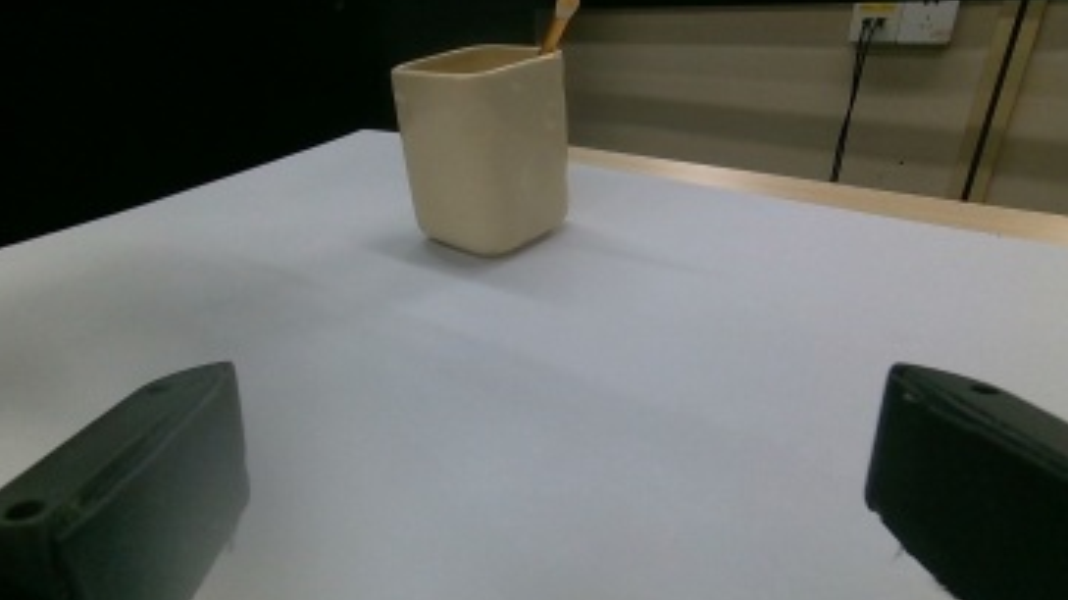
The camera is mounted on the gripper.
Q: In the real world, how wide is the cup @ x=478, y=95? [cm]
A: 9.8
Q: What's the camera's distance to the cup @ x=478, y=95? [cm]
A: 33.6
